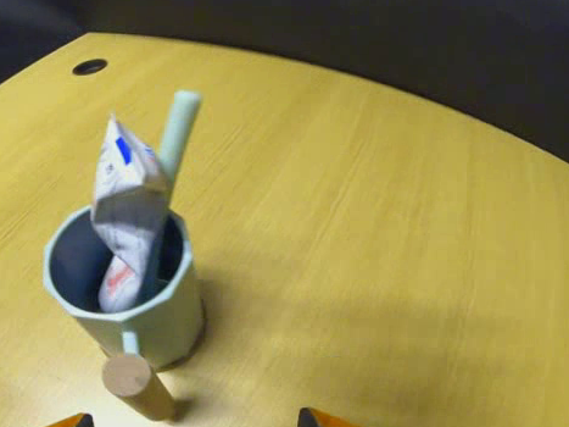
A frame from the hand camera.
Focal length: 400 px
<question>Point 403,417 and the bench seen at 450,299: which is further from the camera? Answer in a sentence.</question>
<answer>The more distant is the bench seen at 450,299.</answer>
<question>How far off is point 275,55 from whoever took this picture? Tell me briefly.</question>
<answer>534 millimeters from the camera.</answer>
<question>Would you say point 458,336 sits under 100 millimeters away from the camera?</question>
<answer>no</answer>
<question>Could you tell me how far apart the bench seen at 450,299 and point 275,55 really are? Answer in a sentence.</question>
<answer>I'd say 437 millimeters.</answer>
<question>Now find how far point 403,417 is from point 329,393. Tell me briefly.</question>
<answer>56 millimeters</answer>
